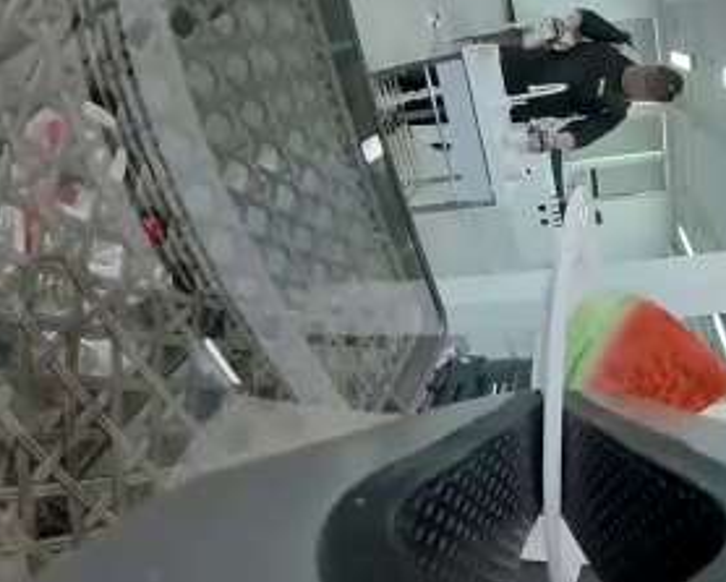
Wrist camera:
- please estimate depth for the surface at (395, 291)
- Approximately 20.6 inches.
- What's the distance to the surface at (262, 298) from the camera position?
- It's 14.3 inches away.
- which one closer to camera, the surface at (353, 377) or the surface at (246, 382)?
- the surface at (246, 382)
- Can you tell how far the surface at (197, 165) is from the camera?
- Close to 12.1 inches.
